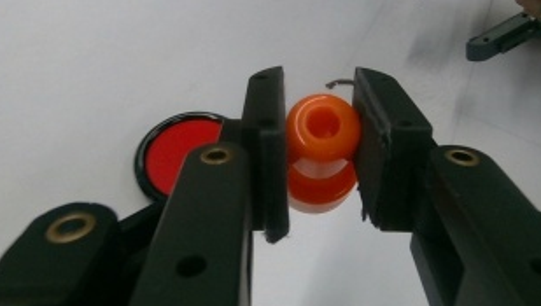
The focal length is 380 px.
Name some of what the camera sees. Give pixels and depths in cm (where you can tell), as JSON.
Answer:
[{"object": "red disc", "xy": [177, 156]}, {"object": "orange plastic spool", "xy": [323, 151], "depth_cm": 10.0}]

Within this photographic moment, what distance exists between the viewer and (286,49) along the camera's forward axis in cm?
29.9

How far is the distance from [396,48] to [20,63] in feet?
0.930

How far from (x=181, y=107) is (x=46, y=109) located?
0.084 meters

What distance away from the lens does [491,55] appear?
24.4 centimetres

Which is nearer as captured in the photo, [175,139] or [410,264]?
[410,264]

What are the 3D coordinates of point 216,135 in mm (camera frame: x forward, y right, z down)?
(232, -32, -11)

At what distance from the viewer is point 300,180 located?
108 mm

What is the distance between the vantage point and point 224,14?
0.318 m

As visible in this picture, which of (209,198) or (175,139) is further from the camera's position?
(175,139)

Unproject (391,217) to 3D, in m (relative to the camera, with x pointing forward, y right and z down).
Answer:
(0.089, 0.029, 0.015)

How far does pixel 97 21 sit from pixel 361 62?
210mm

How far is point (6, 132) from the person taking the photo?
238mm

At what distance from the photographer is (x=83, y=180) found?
0.733 ft

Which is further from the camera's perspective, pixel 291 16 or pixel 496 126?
pixel 291 16

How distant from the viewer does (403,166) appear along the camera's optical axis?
8.3 cm

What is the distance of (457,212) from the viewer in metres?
0.064

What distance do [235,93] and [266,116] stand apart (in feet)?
0.614
